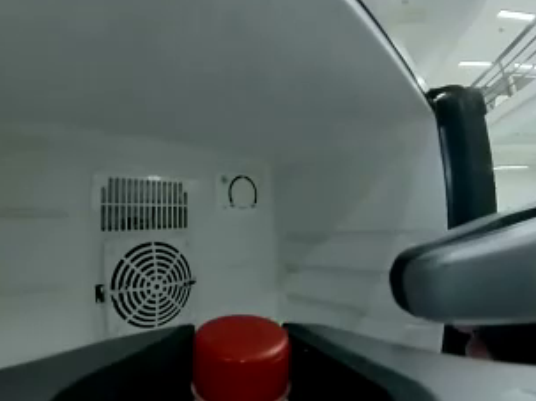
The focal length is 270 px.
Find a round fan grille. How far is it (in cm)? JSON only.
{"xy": [149, 288], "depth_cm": 22.5}
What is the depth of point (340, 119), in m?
0.217
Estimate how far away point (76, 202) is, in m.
0.202
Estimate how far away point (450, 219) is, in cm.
21.4
